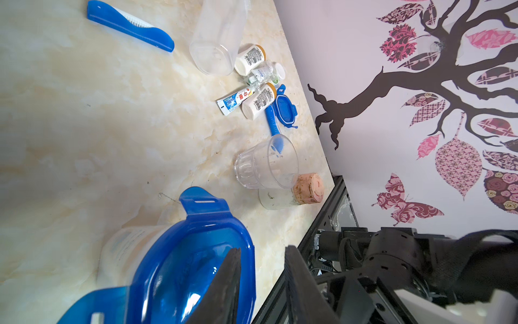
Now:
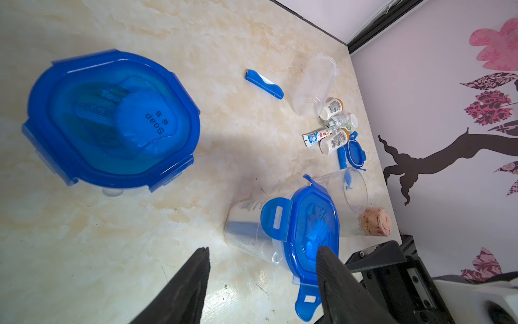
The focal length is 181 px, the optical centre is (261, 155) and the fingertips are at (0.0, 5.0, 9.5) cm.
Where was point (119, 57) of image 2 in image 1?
out of view
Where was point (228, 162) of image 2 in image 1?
[82, 174]
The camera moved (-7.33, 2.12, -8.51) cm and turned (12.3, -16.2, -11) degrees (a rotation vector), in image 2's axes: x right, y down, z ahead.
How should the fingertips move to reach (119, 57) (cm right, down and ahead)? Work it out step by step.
In image 1: out of view, so can't triangulate
Depth by eye ≈ 11.7 cm
Right of the camera ≈ -9.2 cm
Down from the camera ≈ -5.9 cm
From the fingertips = (right, down, depth) − fingertips = (-9.2, -5.9, 11.7) − (0.0, 5.0, 9.5) = (-9.2, -10.9, 2.2) cm
Between the fingers? no
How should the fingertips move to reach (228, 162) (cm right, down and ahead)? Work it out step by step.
In image 1: (82, 174)
Lens distortion: small
Corrected for the turn = (82, 174) rotated by (-12.3, 16.2, 11) degrees = (156, 182)
Disparity in x = 156 − 228 = -72 px
Pixels from centre = 156 − 261 = -105 px
Depth = (focal length × move right − pixels from centre × move ahead) ÷ disparity = (181 × (-7.33) − (-105) × (-8.51)) ÷ (-72) = (-1326.73 − 893.55) ÷ (-72) = -2220.28 ÷ (-72) = 30.8 cm
Right of the camera = (x − centre x) × depth ÷ focal length = (228 − 261) × 30.8 ÷ 181 = -5.6 cm
Down from the camera = (y − centre y) × depth ÷ focal length = (162 − 155) × 30.8 ÷ 181 = 1.2 cm
From the fingertips = (right, down, depth) − fingertips = (-5.6, 1.2, 30.8) − (0.0, 5.0, 9.5) = (-5.6, -3.8, 21.3) cm
Between the fingers? no
